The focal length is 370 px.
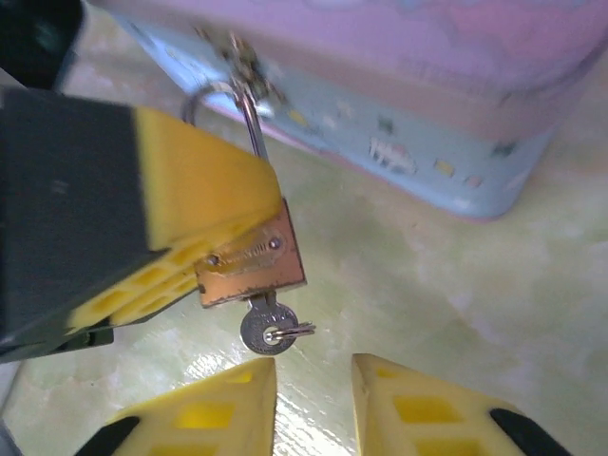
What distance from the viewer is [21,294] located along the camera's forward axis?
0.251 feet

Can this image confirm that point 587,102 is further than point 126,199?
Yes

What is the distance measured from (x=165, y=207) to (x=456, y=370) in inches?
4.28

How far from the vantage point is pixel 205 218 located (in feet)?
0.281

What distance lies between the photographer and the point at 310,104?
4.63 inches

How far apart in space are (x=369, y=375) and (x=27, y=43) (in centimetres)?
14.8

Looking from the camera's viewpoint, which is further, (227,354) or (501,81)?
(227,354)

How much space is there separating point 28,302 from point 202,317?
0.317 ft

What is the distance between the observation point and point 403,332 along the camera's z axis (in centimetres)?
13.6

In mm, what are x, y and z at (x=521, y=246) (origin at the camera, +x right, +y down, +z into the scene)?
(76, 6, 129)

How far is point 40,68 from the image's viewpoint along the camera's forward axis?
0.417 ft

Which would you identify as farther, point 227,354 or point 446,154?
point 227,354

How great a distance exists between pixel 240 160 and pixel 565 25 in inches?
2.87

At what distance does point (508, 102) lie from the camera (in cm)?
6.7

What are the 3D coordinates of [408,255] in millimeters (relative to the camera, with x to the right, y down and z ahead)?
(39, 10, 143)

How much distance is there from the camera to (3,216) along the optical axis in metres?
0.080

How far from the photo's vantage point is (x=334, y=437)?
0.136 metres
